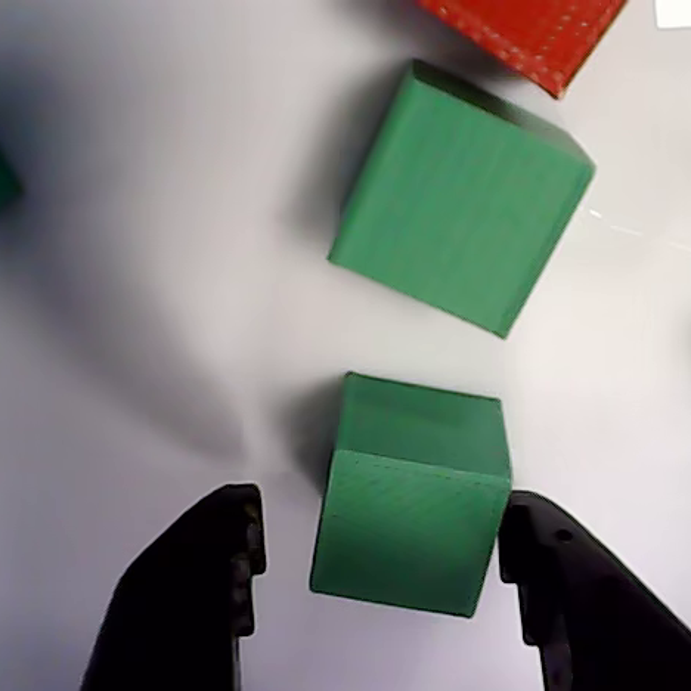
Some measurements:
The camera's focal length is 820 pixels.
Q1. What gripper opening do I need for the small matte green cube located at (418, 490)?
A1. ~21 mm

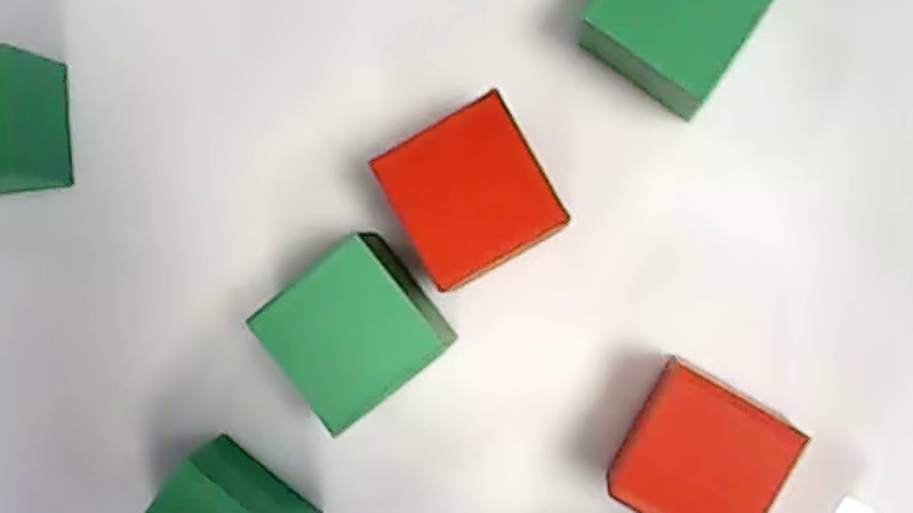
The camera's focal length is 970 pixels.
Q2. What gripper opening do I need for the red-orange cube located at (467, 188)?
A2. ~22 mm

